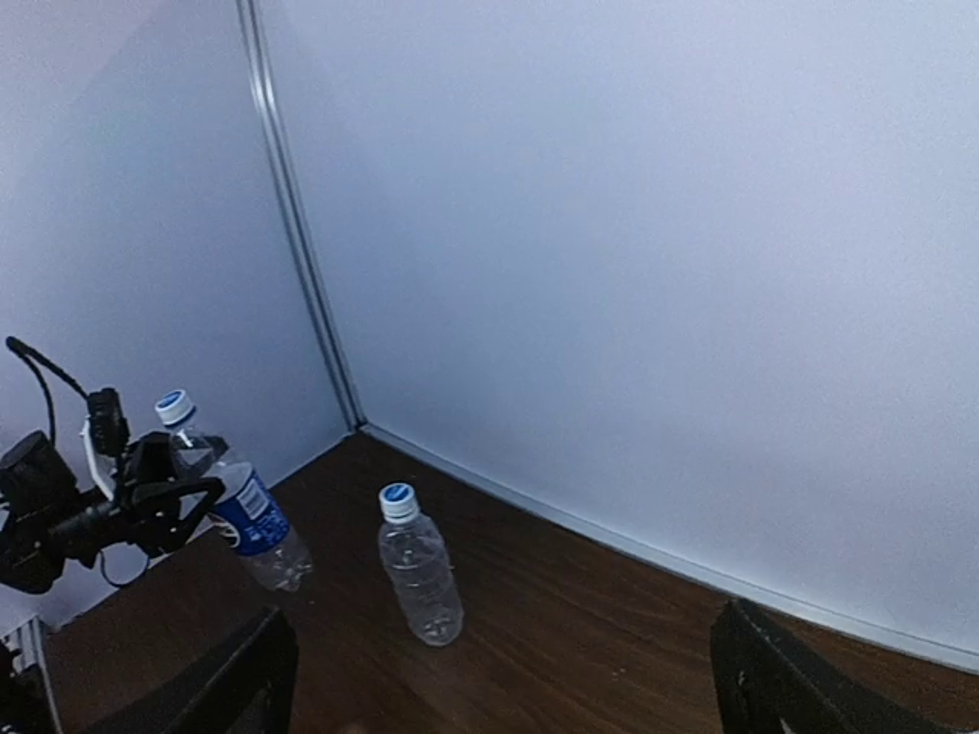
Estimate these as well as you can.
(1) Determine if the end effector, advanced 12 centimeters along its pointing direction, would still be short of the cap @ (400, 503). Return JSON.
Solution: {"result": true}
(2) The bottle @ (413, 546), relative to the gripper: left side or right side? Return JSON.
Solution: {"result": "left"}
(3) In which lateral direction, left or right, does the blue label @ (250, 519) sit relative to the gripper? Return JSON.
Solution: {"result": "left"}
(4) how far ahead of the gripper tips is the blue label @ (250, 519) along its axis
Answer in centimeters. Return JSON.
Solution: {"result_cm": 26.3}
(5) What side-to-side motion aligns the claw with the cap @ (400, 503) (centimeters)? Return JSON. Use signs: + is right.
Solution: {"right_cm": -8.7}
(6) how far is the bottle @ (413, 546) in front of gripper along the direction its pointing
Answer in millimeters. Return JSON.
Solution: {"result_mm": 282}
